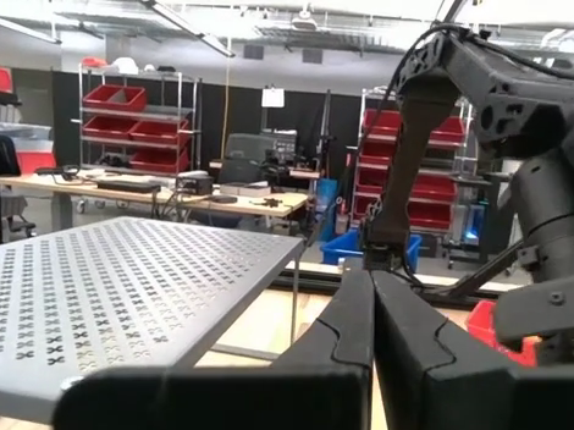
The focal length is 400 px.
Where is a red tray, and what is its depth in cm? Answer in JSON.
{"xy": [110, 97], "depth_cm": 441.1}
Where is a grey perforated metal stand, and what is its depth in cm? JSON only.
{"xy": [125, 291], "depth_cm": 26.7}
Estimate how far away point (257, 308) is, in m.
0.637
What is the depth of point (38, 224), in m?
3.263
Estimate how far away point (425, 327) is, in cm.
7.2
